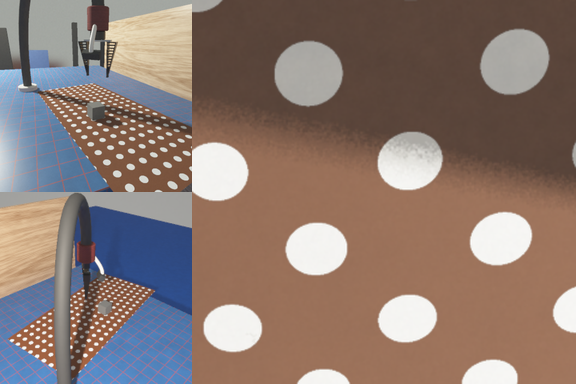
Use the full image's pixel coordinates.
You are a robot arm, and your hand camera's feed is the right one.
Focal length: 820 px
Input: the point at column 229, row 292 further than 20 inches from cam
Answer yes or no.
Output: no
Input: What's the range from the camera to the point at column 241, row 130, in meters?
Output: 0.199 meters
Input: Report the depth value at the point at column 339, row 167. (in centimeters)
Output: 20.7 centimeters
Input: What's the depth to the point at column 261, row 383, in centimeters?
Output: 23.7 centimeters
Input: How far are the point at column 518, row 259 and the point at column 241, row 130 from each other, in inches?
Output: 3.3 inches
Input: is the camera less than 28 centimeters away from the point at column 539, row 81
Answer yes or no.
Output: yes
